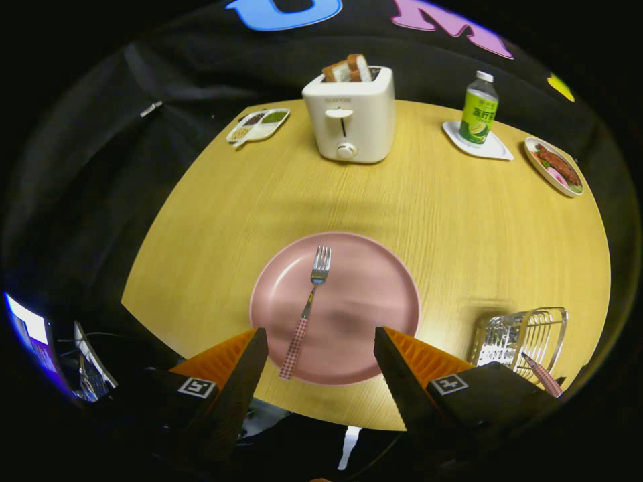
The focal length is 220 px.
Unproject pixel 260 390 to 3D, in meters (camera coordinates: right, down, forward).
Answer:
(-0.081, 0.226, 0.217)

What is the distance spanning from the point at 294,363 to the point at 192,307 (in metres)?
0.20

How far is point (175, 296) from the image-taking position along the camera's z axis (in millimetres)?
304

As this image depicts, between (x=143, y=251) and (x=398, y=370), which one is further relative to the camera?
(x=143, y=251)

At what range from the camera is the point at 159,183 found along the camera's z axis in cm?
72.5

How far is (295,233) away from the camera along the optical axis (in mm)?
315

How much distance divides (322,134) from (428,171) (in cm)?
18.9

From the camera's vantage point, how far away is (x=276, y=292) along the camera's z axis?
0.27m

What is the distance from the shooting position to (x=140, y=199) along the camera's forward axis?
2.160 ft

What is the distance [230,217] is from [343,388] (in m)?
0.35

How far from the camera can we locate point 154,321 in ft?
0.94

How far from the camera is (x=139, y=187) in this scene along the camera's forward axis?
25.10 inches

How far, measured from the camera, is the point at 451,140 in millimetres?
364

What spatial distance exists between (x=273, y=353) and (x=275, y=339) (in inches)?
0.80

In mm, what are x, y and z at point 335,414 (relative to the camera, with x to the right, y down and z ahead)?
(18, 242, 186)

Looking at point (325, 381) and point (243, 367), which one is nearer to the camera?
point (243, 367)

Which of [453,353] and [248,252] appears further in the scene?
[248,252]

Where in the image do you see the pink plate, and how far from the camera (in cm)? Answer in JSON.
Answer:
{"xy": [357, 268], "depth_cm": 26.7}
